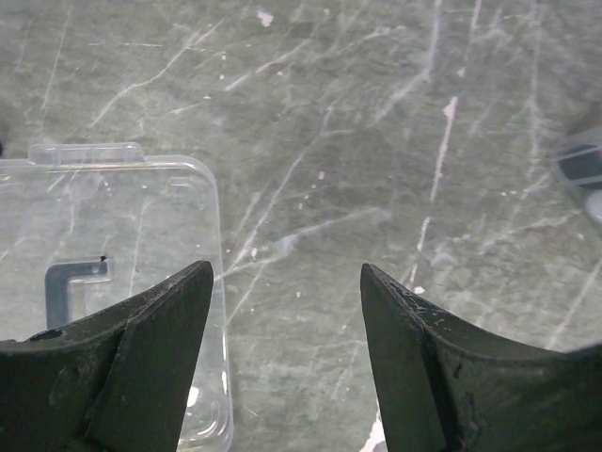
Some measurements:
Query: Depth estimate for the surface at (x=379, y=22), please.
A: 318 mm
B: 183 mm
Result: A
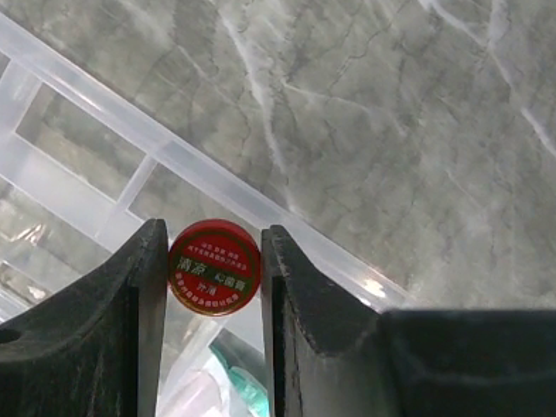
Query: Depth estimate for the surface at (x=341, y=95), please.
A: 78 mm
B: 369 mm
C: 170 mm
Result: C
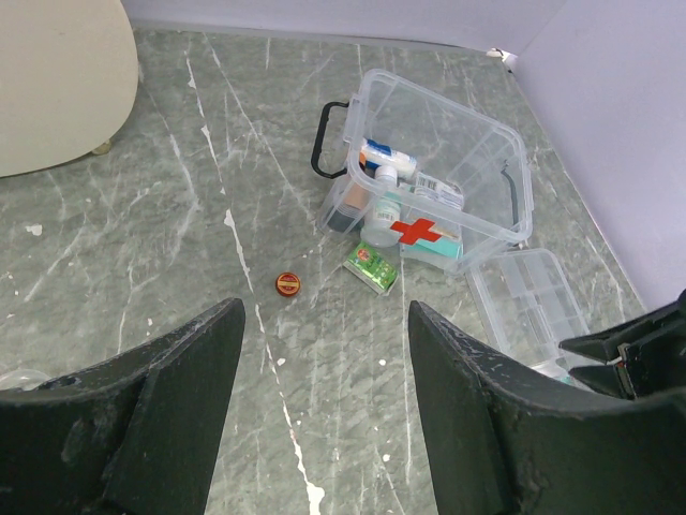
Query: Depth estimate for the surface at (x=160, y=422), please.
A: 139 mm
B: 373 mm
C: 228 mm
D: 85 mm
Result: D
